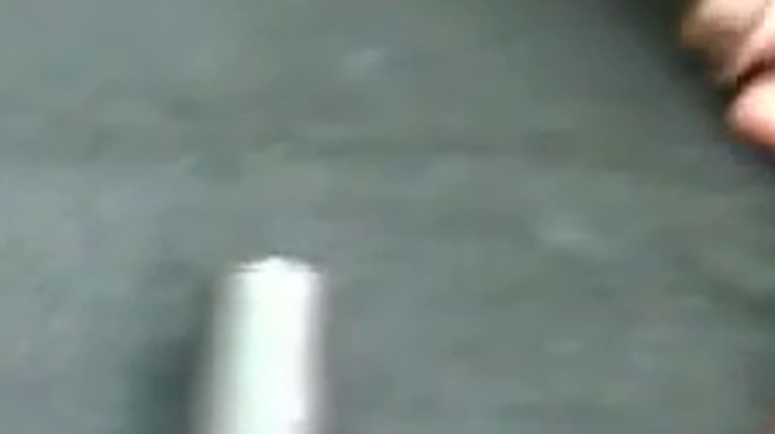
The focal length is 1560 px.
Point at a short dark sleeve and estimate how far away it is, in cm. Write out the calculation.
Position in the image: (256, 418)
Edges: (192, 415), (322, 422)
Apparent size = √((322 − 192)² + (422 − 415)²) = 130 px
Physical size ≈ 1.6 cm
Depth = focal length × physical size ÷ apparent size = 1560 × 1.6 ÷ 130 = 19.2 cm
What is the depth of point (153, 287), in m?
0.202
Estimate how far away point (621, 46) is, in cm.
22.2
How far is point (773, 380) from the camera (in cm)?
20.4
